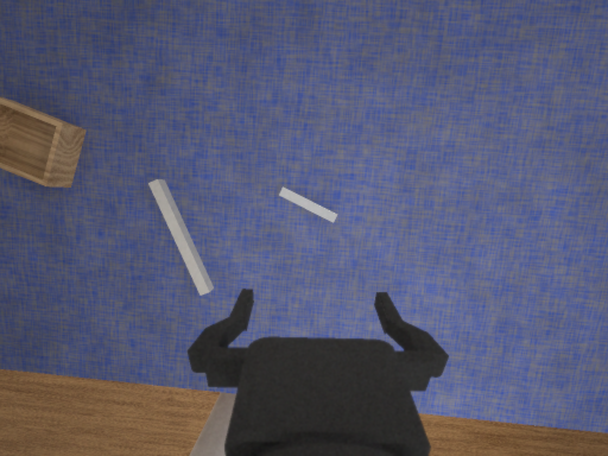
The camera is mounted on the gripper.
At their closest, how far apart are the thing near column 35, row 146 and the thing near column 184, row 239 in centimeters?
11.6
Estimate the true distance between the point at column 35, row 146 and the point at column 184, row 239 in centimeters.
25.4
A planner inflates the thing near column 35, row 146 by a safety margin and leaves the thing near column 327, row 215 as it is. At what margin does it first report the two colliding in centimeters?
28.8
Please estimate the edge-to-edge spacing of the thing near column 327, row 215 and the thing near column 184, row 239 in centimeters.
14.4
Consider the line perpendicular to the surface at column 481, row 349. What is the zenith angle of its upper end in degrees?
0
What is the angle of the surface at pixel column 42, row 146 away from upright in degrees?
90
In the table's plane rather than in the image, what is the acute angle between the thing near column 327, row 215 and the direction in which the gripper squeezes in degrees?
25
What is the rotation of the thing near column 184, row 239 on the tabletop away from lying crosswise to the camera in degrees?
68
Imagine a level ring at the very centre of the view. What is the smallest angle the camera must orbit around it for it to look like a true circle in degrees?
7
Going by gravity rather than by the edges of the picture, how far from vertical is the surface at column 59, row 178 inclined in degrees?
0
